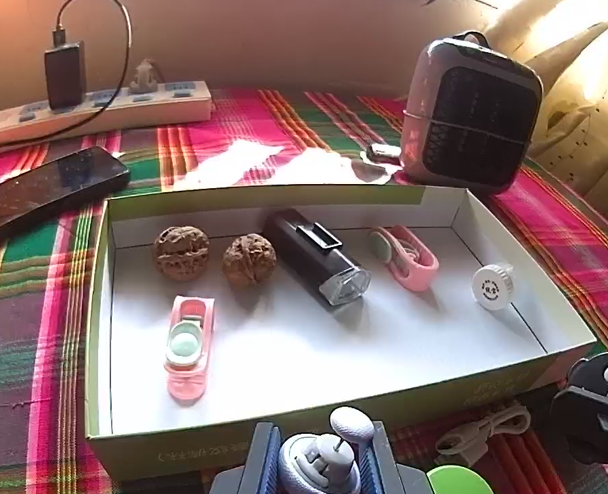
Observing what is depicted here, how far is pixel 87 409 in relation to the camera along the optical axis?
11.4 centimetres

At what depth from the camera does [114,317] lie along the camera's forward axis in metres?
0.191

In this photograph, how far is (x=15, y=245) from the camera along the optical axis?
8.91 inches

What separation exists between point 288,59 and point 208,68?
0.108 metres

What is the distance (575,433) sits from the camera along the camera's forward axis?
0.397ft

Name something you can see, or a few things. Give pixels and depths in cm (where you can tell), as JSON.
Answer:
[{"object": "white cap", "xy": [494, 287], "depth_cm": 22.6}, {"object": "white cable", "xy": [484, 428]}, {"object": "black flashlight", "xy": [318, 258], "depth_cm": 21.7}, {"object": "phone", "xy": [27, 201], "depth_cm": 24.9}, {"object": "small grey-white round gadget", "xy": [318, 468], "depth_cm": 9.7}, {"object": "shallow green-sided box", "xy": [156, 451], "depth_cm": 11.9}]

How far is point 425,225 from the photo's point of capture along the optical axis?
0.293m

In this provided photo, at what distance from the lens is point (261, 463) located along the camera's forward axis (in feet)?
0.294

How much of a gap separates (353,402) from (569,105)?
0.686 meters

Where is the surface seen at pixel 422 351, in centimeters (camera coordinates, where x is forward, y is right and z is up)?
(20.2, 6.1, -5.2)

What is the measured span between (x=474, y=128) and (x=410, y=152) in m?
0.059

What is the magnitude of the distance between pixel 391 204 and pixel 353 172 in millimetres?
87

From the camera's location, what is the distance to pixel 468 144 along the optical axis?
32.7 cm

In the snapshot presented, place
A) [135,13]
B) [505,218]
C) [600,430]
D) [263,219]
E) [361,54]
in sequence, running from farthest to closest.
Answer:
[361,54] → [135,13] → [505,218] → [263,219] → [600,430]

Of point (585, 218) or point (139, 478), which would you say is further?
point (585, 218)

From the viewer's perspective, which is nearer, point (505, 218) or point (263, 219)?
point (263, 219)

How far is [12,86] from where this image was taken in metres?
0.439

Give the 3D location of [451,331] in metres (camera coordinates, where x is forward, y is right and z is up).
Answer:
(0.217, 0.082, -0.045)
